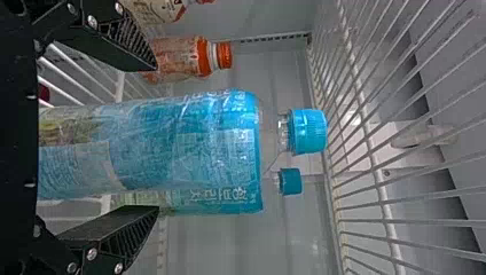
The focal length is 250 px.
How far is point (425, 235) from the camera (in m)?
0.399
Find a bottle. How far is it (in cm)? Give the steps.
Location: (189, 57)
Edge pixels: (186, 38), (187, 78)
Apparent size = √((187 − 186)² + (78 − 38)²) = 40 px
Physical size ≈ 5.3 cm
Distance from the camera = focal length × physical size ÷ apparent size = 250 × 5.3 ÷ 40 = 33.1 cm
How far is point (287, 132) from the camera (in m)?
0.163
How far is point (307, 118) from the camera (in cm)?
15.9
